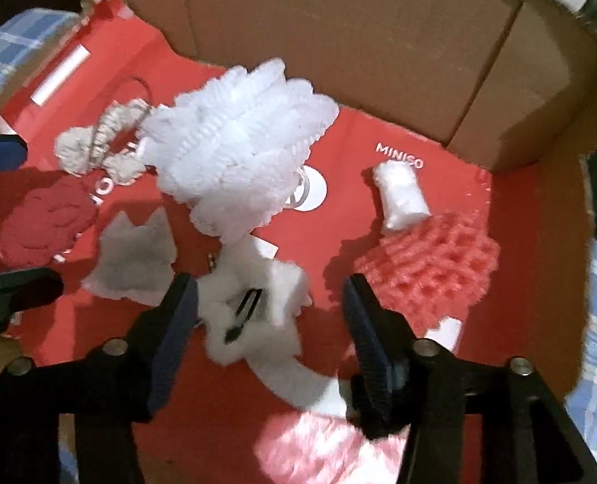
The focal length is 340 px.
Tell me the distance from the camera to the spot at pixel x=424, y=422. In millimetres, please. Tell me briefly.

I'd estimate 59 mm.

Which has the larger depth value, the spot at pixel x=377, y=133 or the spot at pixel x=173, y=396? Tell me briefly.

Looks like the spot at pixel x=377, y=133.

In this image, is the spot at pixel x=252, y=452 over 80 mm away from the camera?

Yes

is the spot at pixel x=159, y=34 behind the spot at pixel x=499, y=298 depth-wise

Yes

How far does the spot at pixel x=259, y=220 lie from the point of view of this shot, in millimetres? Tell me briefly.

The depth is 163 mm.

